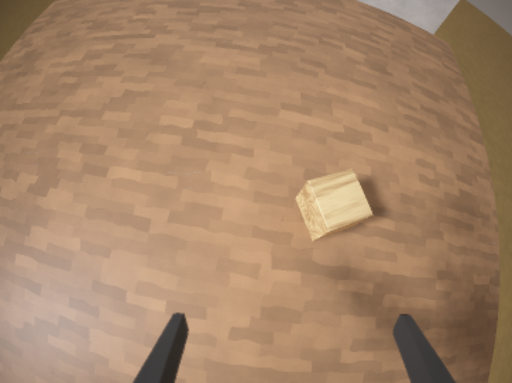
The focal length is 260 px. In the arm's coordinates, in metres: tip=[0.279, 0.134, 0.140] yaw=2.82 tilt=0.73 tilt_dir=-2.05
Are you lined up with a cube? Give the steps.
Cube: at (333, 203)
Where the gripper would land, going straight down: (261, 306)
Offset right in the picture ≈ 0.044 m
Offset up in the picture ≈ 0.073 m
Picture right, in the arm's axes = (cos(yaw), sin(yaw)) = (cos(2.82), sin(2.82)) = (-0.949, 0.316)
Picture up, in the arm's axes = (-sin(yaw), cos(yaw)) = (-0.316, -0.949)
Move = offset right * picture right + offset up * picture up = 0.044 * (-0.949, 0.316) + 0.073 * (-0.316, -0.949) = (-0.065, -0.055) m
Goal = tip + move = (0.279, 0.134) + (-0.065, -0.055) = (0.214, 0.079) m
Distance to move = sqrt((-0.065)^2 + (-0.055)^2) = 0.085 m
Lined up (within 0.02 m)? 0.085 >= 0.02, so no
